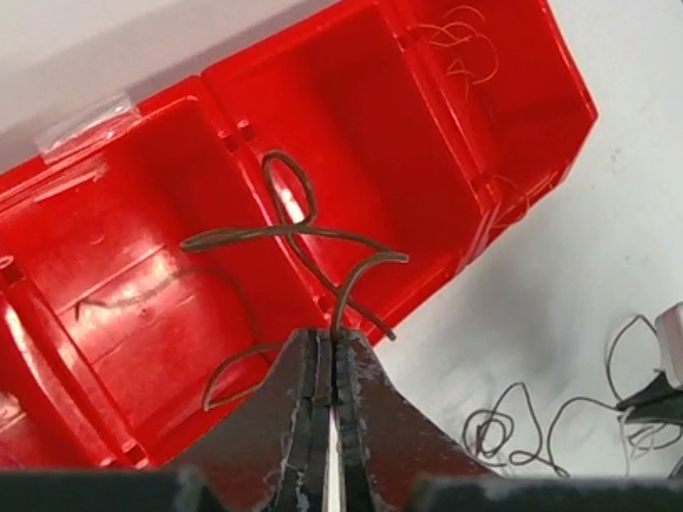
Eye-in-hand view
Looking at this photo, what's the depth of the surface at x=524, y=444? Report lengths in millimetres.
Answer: around 535 mm
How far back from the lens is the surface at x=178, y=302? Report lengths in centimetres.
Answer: around 39.4 cm
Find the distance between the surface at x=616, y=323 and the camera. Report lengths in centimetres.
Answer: around 60.2 cm
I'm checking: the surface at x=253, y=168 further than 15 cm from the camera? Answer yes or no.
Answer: yes
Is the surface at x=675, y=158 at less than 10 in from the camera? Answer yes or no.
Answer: no
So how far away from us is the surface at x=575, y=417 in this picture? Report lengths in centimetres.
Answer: around 56.7 cm
